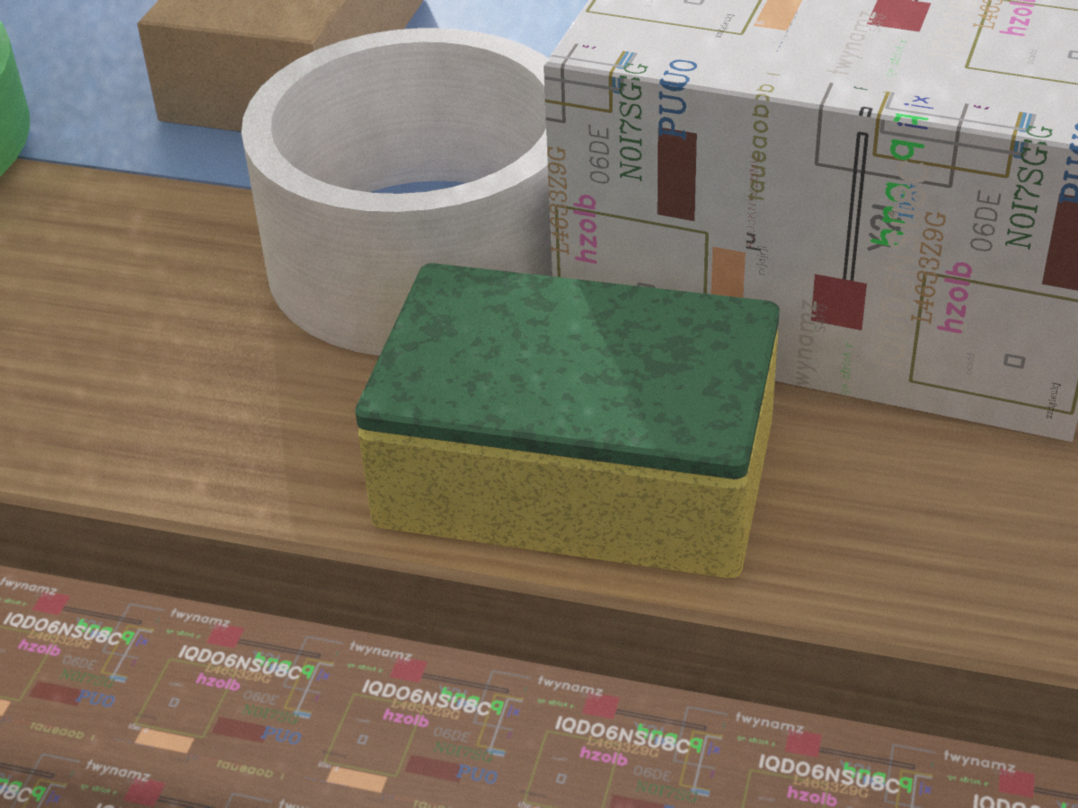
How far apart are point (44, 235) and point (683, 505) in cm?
23.3

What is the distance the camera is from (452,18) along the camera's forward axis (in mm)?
604

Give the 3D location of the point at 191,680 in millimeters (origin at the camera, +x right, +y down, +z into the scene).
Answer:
(-319, 254, 1590)

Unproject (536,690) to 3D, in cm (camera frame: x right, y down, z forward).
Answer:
(-0.2, 25.9, 156.4)

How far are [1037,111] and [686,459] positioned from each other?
0.367 feet

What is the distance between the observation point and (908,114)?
39.1 cm

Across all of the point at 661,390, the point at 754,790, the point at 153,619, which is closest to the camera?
the point at 661,390

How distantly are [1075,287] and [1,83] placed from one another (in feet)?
1.056

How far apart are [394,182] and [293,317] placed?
70 millimetres

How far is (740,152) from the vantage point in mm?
411

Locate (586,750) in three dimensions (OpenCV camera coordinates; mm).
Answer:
(41, 303, 1513)

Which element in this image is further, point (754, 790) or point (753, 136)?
point (754, 790)

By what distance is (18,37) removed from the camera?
60.6 cm

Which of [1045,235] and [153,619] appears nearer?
[1045,235]

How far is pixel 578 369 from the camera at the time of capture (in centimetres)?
40.2

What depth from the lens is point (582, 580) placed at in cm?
40.6

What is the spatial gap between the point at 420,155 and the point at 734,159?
139mm

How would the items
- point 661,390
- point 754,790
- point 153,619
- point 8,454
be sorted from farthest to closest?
point 153,619, point 754,790, point 8,454, point 661,390

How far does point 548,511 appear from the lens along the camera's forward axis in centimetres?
40.1

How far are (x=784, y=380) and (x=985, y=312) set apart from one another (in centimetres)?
5.8

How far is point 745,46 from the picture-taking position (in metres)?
0.416

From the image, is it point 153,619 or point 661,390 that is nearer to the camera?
point 661,390

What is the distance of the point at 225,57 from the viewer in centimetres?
53.5
